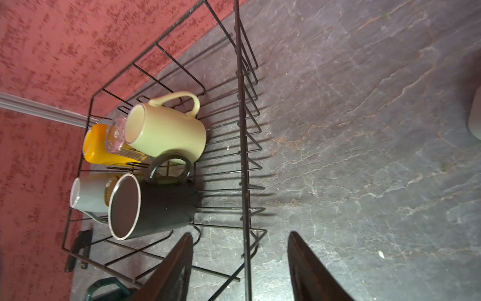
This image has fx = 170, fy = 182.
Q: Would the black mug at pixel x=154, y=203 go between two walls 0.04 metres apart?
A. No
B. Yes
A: A. No
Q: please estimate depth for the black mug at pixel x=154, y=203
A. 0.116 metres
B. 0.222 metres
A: B. 0.222 metres
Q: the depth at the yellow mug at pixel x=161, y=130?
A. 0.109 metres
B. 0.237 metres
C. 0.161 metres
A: B. 0.237 metres
